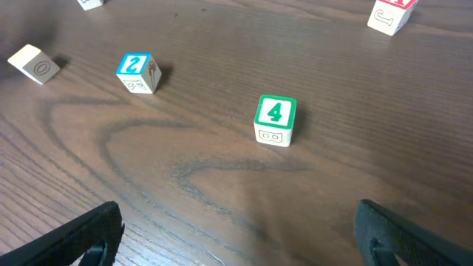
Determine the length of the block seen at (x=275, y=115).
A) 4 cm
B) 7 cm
A

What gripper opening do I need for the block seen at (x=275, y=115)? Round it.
3 cm.

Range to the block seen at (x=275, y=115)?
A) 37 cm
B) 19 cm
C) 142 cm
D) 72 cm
B

